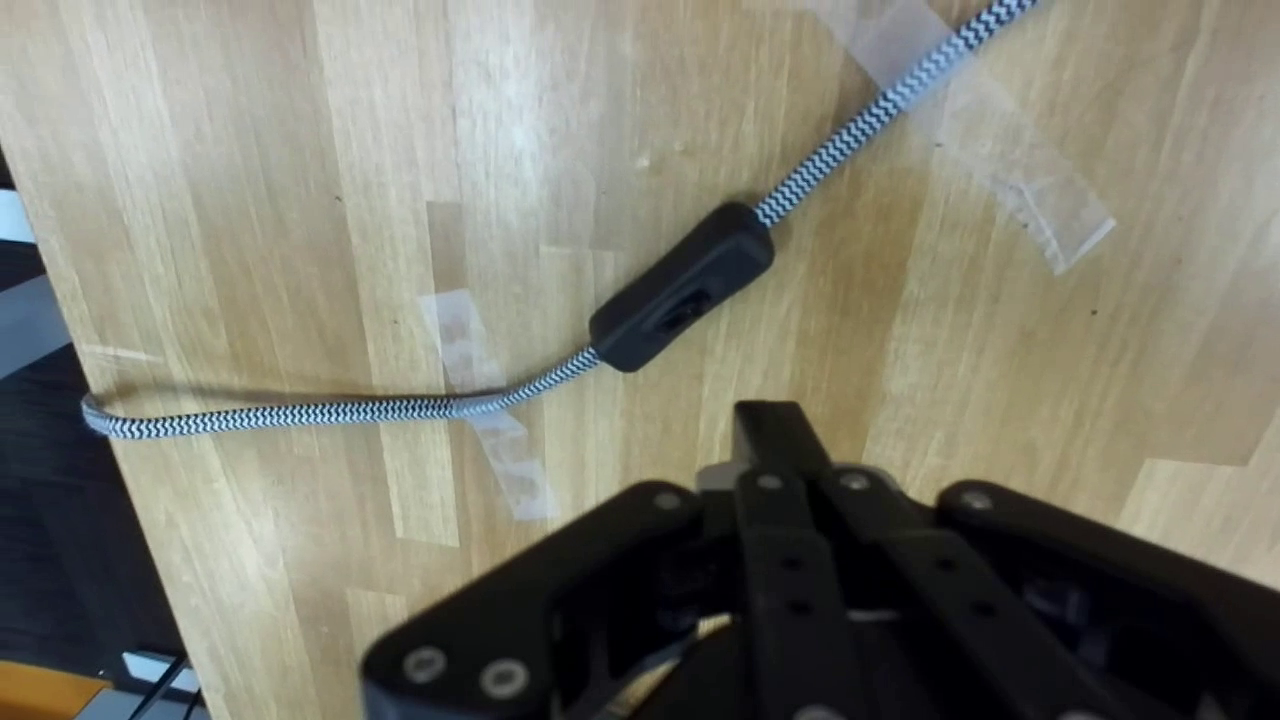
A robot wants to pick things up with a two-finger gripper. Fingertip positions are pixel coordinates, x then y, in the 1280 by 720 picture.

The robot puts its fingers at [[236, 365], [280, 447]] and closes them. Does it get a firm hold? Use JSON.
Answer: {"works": true}

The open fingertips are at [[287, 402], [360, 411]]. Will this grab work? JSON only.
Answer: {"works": false, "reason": "too_narrow"}

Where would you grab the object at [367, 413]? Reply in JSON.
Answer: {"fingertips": [[318, 367], [352, 443]]}

